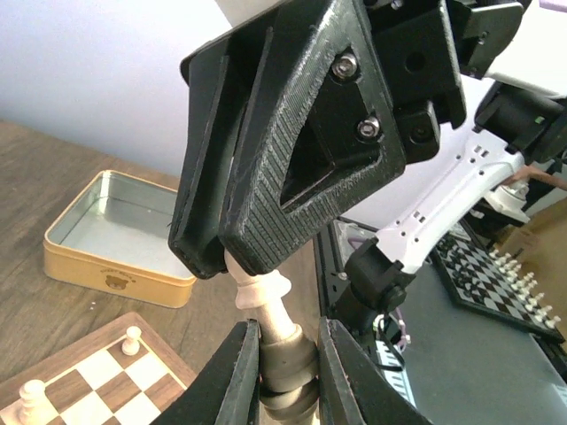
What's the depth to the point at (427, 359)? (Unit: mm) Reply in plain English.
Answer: The distance from the camera to the point at (427, 359) is 558 mm.
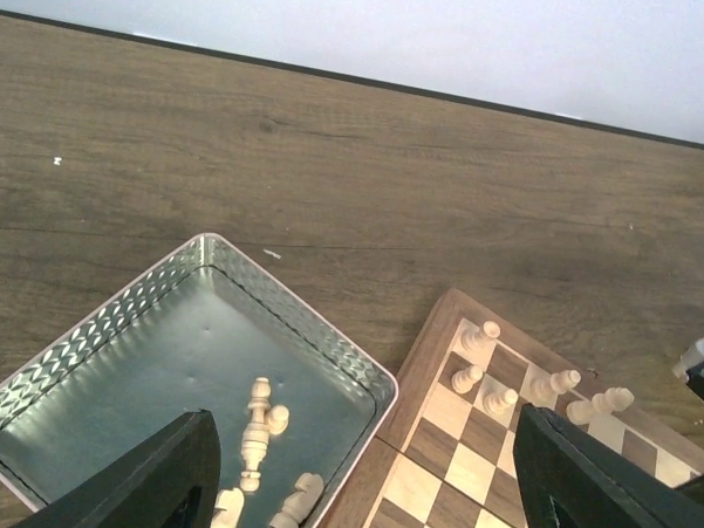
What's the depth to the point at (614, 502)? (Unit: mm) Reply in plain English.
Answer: The distance from the camera to the point at (614, 502) is 58 mm.
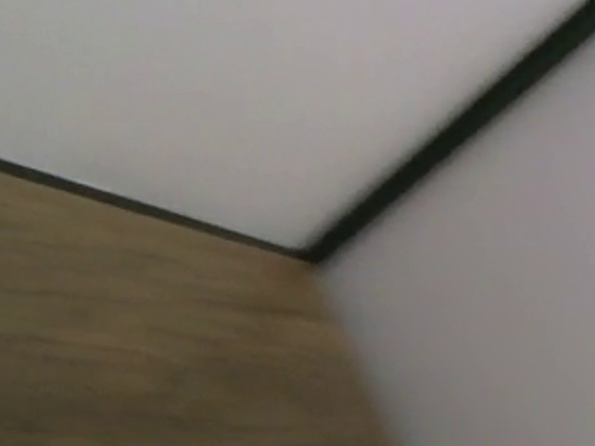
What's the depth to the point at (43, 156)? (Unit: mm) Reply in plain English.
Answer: The distance from the camera to the point at (43, 156) is 720 mm.
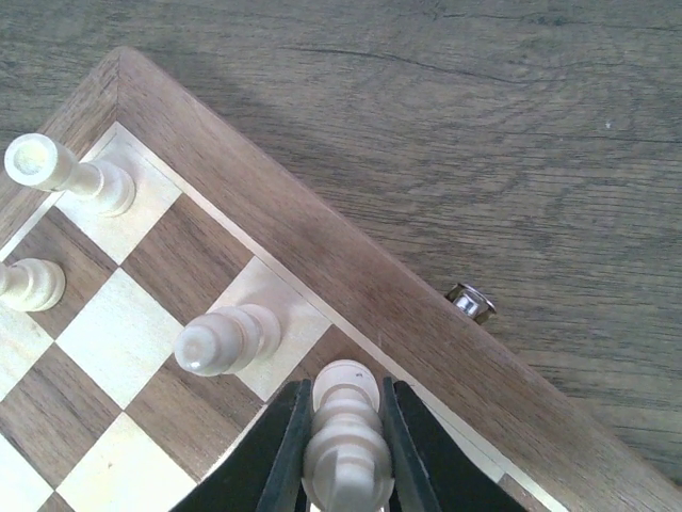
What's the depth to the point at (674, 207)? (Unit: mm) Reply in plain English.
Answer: The distance from the camera to the point at (674, 207) is 139 mm.
